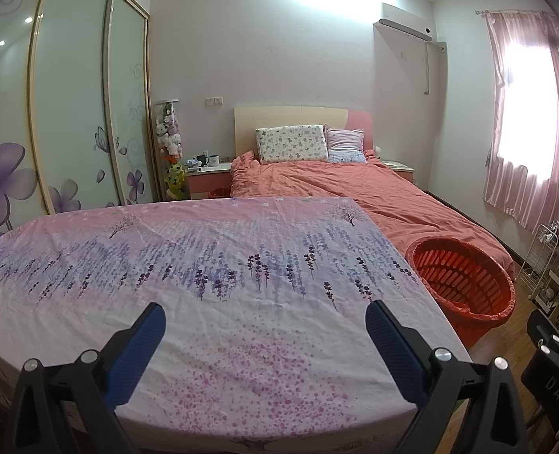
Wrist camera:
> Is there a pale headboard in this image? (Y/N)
Y
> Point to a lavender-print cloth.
(205, 281)
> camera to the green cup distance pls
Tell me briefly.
I don't see any green cup in this image.
